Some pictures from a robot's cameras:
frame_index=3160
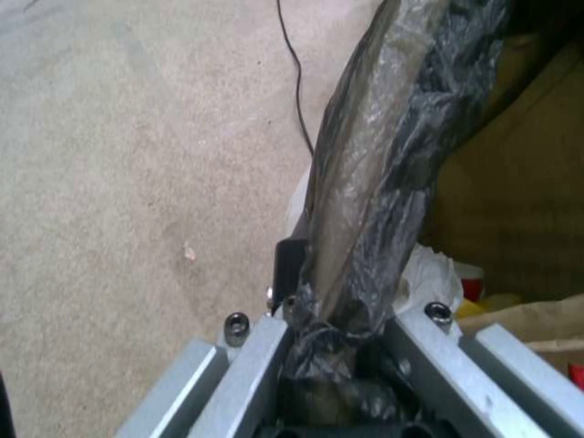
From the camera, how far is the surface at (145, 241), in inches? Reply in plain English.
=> The camera's distance to the surface at (145, 241) comes out to 16.6 inches.
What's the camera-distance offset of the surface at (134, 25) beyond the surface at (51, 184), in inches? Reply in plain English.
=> Taking the surface at (51, 184) as the reference, the surface at (134, 25) is farther away by 8.4 inches.
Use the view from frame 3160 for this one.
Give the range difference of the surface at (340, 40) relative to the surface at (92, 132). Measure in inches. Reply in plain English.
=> The distance from the camera to the surface at (340, 40) exceeds that to the surface at (92, 132) by 5.7 inches.
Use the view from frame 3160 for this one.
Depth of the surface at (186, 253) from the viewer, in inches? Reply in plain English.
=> The camera's distance to the surface at (186, 253) comes out to 16.3 inches.
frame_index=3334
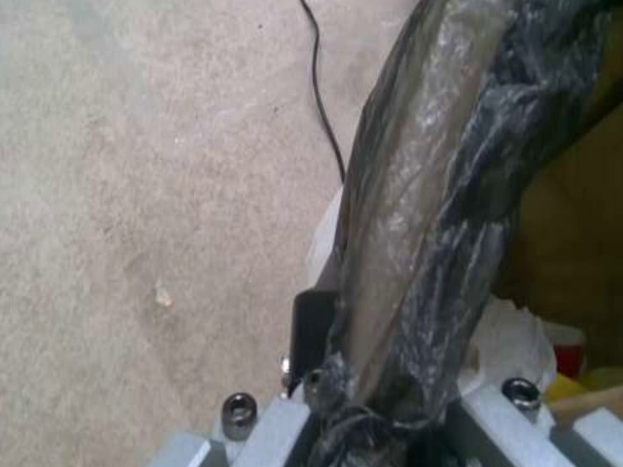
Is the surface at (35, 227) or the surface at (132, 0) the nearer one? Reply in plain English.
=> Checking the surface at (35, 227) against the surface at (132, 0), the one with less depth is the surface at (35, 227).
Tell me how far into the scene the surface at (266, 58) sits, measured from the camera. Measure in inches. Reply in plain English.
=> The z-distance from the camera to the surface at (266, 58) is 23.1 inches.
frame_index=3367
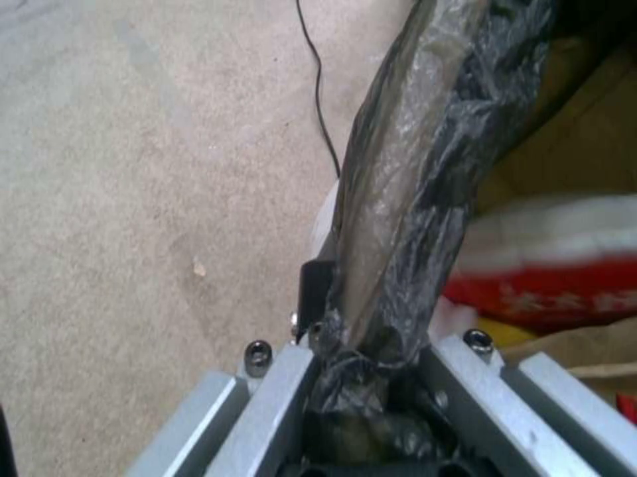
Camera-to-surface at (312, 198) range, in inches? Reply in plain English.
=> The distance from the camera to the surface at (312, 198) is 18.3 inches.
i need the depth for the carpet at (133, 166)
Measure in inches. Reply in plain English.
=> The carpet at (133, 166) lies at roughly 19.3 inches from the camera.
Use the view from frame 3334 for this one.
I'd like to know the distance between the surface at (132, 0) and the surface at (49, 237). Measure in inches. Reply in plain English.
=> The actual distance between the surface at (132, 0) and the surface at (49, 237) is close to 13.8 inches.
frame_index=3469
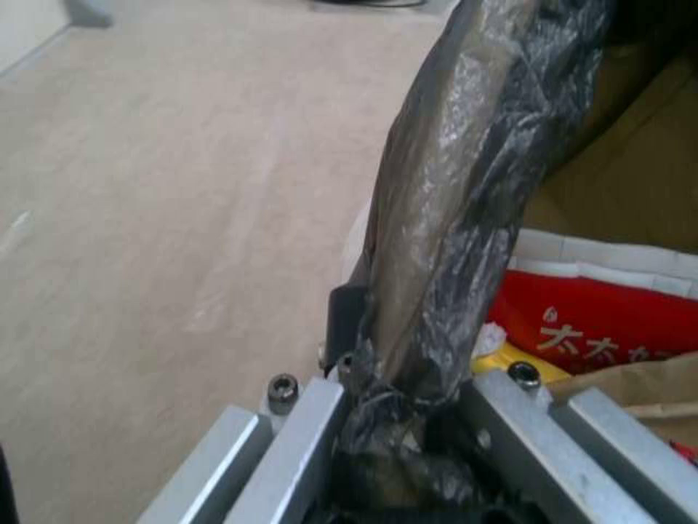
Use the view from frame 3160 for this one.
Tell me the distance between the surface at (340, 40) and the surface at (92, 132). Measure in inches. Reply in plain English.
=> The vector from the surface at (340, 40) to the surface at (92, 132) has a length of 20.6 inches.
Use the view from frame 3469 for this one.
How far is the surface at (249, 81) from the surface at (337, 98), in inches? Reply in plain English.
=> The distance from the surface at (249, 81) to the surface at (337, 98) is 8.2 inches.
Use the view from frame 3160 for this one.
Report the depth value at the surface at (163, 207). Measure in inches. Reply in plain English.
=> From the lens, the surface at (163, 207) is about 17.7 inches away.
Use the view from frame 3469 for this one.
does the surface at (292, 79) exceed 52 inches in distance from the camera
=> No.
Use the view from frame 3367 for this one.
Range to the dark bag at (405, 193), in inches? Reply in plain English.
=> The picture puts the dark bag at (405, 193) at a depth of 3.5 inches.
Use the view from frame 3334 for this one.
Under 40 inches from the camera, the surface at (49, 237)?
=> Yes.
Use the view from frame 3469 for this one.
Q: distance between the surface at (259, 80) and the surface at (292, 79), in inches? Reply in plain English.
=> The straight-line distance between the surface at (259, 80) and the surface at (292, 79) is 2.9 inches.
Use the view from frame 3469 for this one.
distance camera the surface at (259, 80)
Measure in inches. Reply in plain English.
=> The camera's distance to the surface at (259, 80) comes out to 31.6 inches.
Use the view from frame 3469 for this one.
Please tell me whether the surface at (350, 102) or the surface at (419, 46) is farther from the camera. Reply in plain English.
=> Of the surface at (350, 102) and the surface at (419, 46), the one sitting further away is the surface at (419, 46).
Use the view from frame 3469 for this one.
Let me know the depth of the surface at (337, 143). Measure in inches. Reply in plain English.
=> From the lens, the surface at (337, 143) is about 26.9 inches away.
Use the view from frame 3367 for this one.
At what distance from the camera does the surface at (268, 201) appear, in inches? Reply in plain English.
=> The depth of the surface at (268, 201) is 18.1 inches.
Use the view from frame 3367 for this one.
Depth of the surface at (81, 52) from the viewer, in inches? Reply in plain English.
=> From where the picture was taken, the surface at (81, 52) is about 24.8 inches away.
